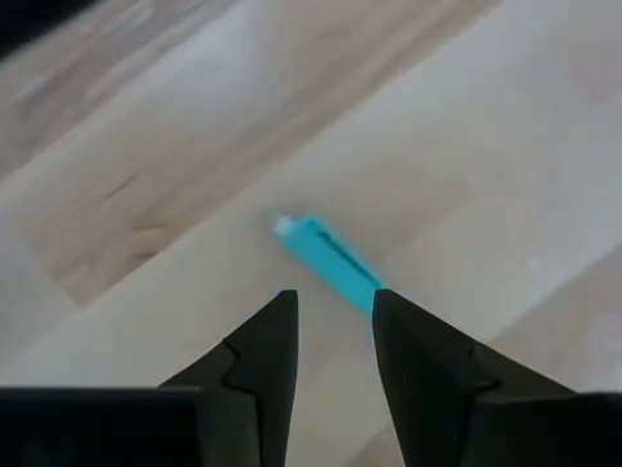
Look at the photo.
Say whether the teal pen is less than 0.3 in from the pincer tips. Reply YES or NO.

NO.

